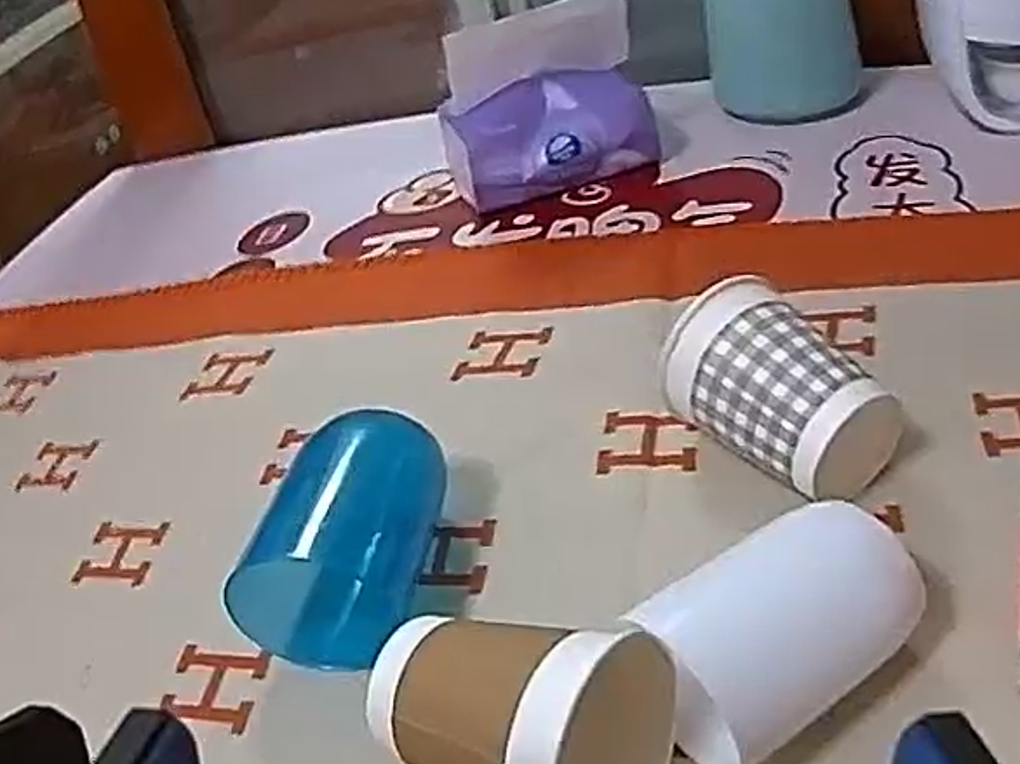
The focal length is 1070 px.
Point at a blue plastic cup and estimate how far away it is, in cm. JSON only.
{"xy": [335, 540], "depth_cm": 39.3}
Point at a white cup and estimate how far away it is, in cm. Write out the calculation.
Position in the image: (792, 630)
Opposite edges: (729, 548), (832, 710)
Apparent span = √((832 - 729)² + (710 - 548)²) = 192 px
Real span ≈ 6.3 cm
Depth = focal length × real span / apparent span = 1070 × 6.3 / 192 = 35.1 cm
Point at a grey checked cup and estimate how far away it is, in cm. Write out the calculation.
Position in the image: (778, 385)
Opposite edges: (682, 313), (873, 481)
Apparent span = √((873 - 682)² + (481 - 313)²) = 254 px
Real span ≈ 10.6 cm
Depth = focal length × real span / apparent span = 1070 × 10.6 / 254 = 44.7 cm
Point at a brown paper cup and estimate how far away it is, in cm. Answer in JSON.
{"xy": [519, 730], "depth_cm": 30.2}
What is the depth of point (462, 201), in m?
0.742
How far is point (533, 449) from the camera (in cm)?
50.1
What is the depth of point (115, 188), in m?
0.951
